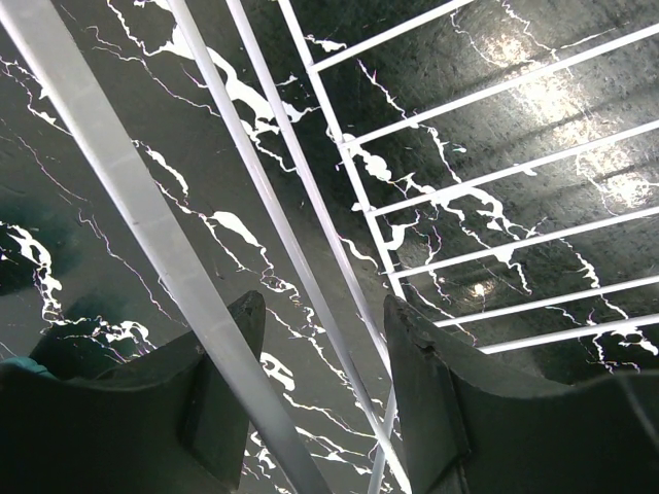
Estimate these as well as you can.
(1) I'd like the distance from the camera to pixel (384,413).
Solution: 235 millimetres
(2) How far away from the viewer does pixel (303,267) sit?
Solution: 198 millimetres
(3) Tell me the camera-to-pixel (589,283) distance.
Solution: 182 millimetres
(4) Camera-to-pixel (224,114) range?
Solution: 175 millimetres
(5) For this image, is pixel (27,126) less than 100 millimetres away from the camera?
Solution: no
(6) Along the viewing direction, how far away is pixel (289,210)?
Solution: 190 millimetres
